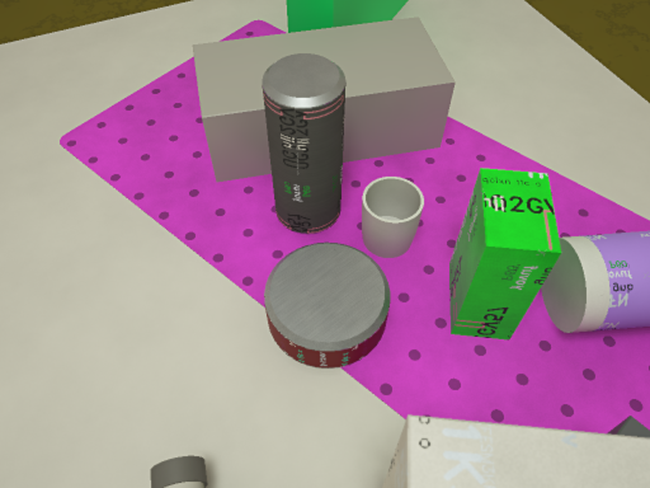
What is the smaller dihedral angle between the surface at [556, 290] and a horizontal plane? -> 90°
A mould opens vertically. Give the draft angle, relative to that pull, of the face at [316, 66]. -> 90°
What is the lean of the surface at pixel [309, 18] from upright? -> 0°
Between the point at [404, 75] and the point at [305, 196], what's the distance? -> 5.3 in
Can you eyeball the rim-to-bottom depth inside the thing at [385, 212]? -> 1.6 in
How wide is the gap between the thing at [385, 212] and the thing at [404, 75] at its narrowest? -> 2.6 in
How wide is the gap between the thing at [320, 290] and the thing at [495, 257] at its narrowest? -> 1.8 in
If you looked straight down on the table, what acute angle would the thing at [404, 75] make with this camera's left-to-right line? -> 12°
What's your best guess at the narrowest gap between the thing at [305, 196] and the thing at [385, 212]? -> 0.8 in
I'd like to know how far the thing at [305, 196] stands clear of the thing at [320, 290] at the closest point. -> 1.1 in
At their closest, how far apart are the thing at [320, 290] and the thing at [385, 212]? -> 0.8 in
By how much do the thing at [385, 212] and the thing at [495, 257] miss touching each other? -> 1.2 in
